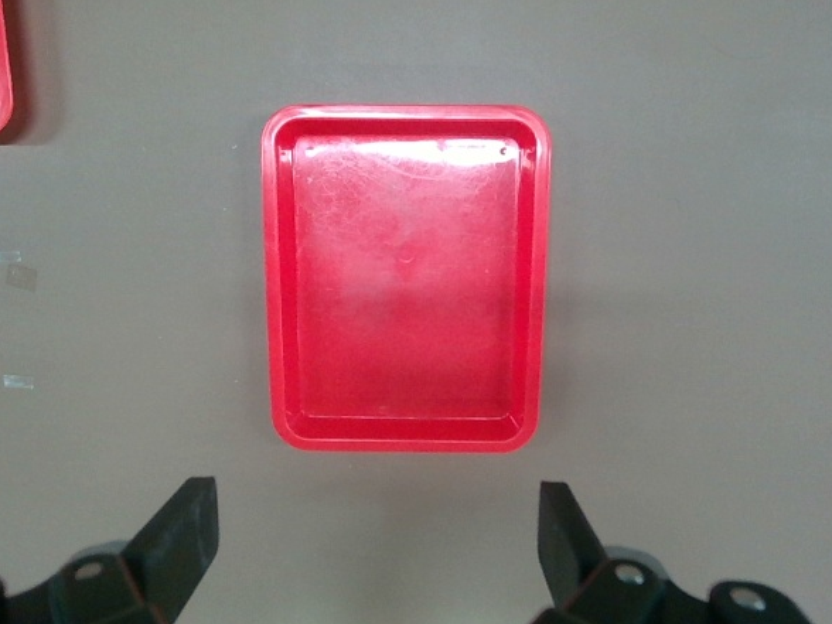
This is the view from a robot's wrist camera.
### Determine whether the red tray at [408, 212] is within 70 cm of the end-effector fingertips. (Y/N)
Y

